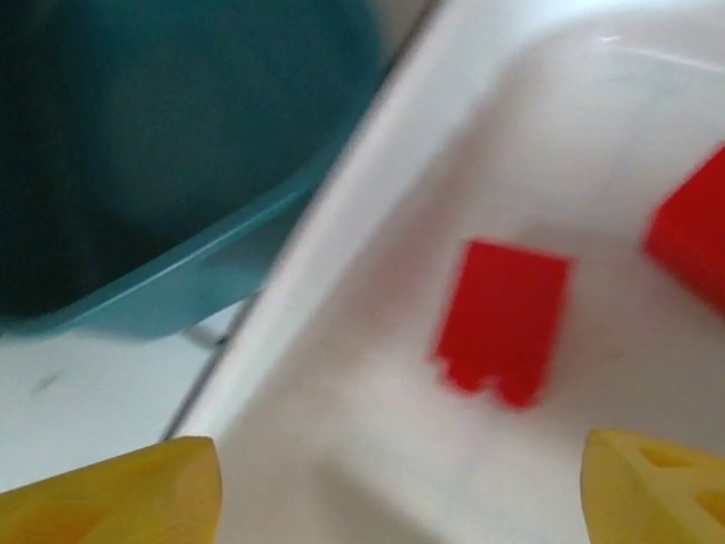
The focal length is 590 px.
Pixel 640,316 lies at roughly 7.2 inches from the camera.
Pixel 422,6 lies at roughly 9.8 inches from the camera.
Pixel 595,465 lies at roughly 3.4 inches from the camera.
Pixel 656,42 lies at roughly 7.9 inches from the camera.
